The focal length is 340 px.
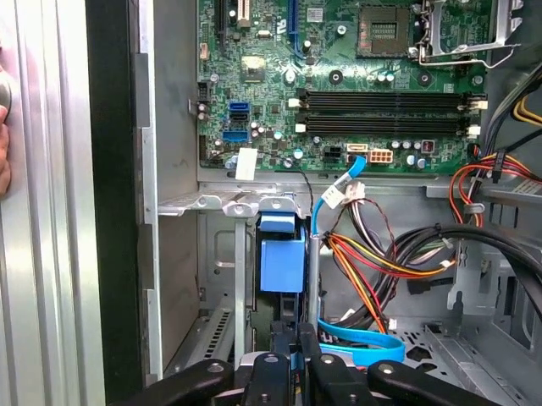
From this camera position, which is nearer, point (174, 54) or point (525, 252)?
point (525, 252)

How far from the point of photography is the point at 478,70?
277 mm

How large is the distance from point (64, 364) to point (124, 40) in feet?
1.181

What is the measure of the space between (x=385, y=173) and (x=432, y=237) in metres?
0.066

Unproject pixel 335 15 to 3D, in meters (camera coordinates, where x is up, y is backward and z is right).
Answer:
(0.162, -0.280, 0.054)

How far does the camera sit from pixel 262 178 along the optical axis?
0.308 m

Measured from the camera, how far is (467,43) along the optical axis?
27.5 centimetres

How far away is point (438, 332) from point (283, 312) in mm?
219

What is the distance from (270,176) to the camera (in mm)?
308

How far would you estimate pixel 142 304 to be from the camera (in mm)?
159

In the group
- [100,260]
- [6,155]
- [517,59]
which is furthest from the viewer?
[6,155]

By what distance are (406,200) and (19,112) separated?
1.245 ft

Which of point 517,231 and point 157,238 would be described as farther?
point 517,231

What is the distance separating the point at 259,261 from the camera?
16.8 centimetres

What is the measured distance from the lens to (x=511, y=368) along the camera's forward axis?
0.240 m

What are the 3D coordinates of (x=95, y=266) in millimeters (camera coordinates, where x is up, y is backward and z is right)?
(-61, -341, -181)

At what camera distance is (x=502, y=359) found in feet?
0.820
